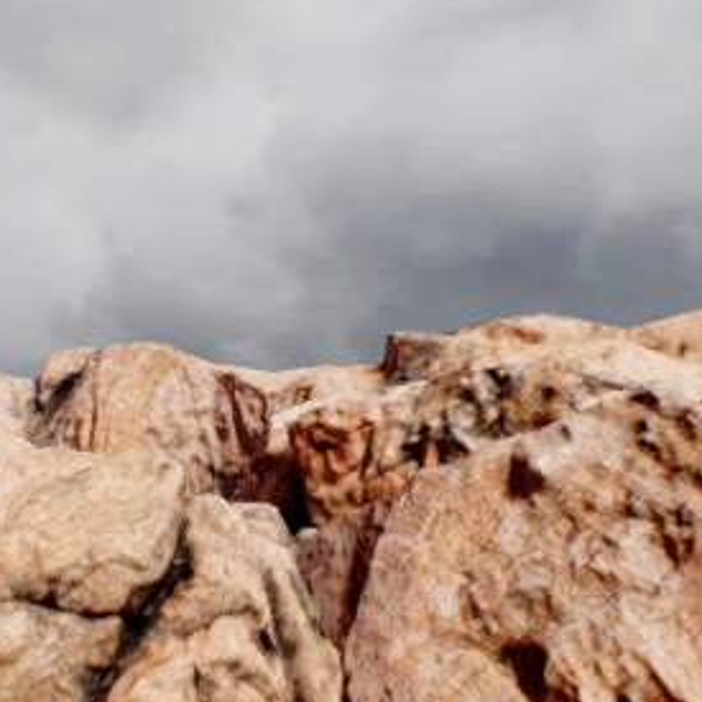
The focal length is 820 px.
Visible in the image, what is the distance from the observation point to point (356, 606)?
1051cm

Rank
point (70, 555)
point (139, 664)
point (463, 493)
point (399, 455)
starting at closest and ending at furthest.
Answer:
point (139, 664)
point (70, 555)
point (463, 493)
point (399, 455)

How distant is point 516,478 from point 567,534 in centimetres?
92

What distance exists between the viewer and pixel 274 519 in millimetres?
13410

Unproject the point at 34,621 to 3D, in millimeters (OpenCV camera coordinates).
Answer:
(-3500, 3015, 8442)

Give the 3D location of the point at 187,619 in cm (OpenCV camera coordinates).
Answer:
(-180, 292, 853)

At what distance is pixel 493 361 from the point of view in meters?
69.6

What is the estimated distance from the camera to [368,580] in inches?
418

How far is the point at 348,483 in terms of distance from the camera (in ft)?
225

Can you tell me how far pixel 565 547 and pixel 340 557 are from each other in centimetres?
291

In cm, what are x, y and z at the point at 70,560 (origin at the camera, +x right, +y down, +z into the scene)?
(-320, 241, 877)

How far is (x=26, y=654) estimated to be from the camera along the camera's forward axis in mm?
8300

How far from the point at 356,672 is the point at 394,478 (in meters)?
56.9

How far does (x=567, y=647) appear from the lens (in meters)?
9.17

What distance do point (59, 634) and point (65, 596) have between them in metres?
0.41

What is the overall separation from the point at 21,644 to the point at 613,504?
7047 millimetres

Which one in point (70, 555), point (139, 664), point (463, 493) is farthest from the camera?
point (463, 493)

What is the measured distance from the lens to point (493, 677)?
940cm

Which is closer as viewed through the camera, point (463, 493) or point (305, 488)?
point (463, 493)

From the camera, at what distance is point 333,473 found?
71.4 m

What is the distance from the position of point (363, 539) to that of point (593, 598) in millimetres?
2950

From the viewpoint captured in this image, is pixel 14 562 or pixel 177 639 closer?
pixel 177 639

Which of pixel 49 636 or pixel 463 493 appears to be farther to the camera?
pixel 463 493
